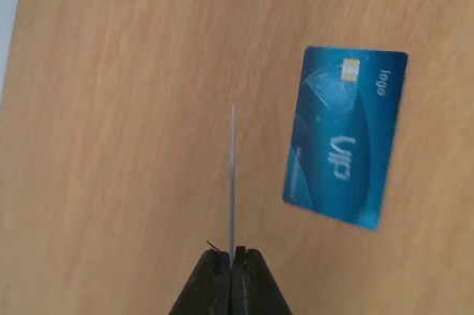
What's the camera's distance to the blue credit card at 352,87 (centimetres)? Depth: 20 centimetres.
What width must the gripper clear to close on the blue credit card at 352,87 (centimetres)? About 5 centimetres across.
